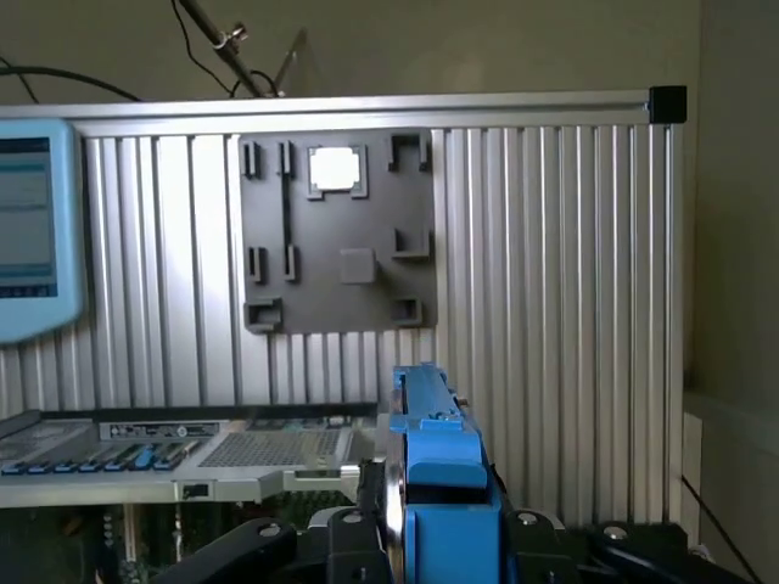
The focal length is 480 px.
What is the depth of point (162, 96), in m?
1.36
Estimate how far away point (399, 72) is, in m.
1.34
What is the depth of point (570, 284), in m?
0.53
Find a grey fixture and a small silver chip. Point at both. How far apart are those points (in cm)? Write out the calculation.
Grey fixture: at (337, 231), depth ~ 51.6 cm
Small silver chip: at (335, 168), depth ~ 49.8 cm
Gap across the image ~ 6.4 cm
Depth gap = 51.6 - 49.8 = 1.8 cm
Total distance = sqrt(gap across the image**2 + depth gap**2) = sqrt(6.4**2 + 1.8**2) = 6.6 cm
